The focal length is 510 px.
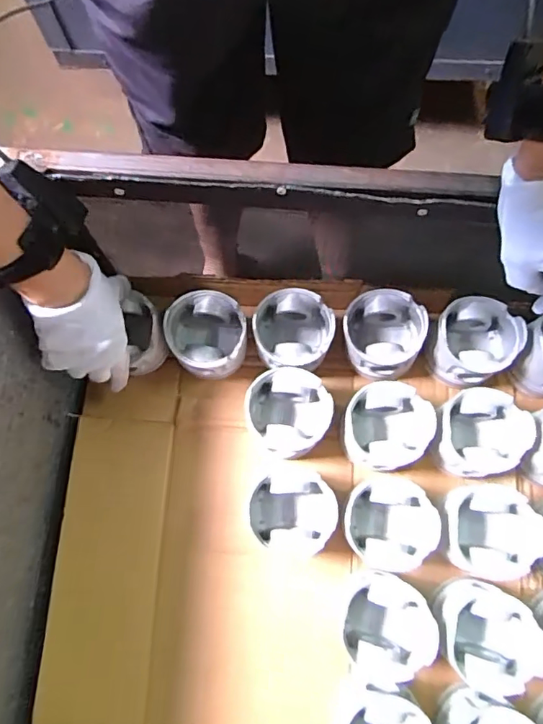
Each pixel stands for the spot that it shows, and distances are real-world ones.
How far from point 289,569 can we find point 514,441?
0.961 feet

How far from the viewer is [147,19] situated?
0.391 metres

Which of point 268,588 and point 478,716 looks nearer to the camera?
point 478,716

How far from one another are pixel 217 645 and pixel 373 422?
12.20 inches

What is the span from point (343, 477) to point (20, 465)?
36.0cm

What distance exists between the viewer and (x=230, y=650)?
0.577 meters

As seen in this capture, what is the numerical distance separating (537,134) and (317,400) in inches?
13.34

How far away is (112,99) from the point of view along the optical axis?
126.3 centimetres

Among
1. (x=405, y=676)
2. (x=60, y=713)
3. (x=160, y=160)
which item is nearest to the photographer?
(x=160, y=160)

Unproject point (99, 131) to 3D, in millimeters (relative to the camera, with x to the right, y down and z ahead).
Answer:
(-427, -573, 1268)

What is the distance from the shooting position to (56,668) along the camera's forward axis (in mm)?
574

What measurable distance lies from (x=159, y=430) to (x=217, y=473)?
0.089 meters

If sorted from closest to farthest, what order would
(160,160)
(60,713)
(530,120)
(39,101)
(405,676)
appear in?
1. (530,120)
2. (160,160)
3. (405,676)
4. (60,713)
5. (39,101)

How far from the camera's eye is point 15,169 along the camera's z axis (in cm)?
40.4

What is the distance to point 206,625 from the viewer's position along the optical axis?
0.582m

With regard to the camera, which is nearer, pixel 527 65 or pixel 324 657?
pixel 527 65

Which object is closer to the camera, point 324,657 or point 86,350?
point 86,350

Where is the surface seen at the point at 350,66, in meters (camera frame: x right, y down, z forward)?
(0.090, -0.336, 0.581)

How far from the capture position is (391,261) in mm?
786

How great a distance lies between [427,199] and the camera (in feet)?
1.401

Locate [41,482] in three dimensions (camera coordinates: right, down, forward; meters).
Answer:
(-0.253, 0.133, 0.561)

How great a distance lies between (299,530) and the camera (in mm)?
583

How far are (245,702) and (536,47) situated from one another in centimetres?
67.4
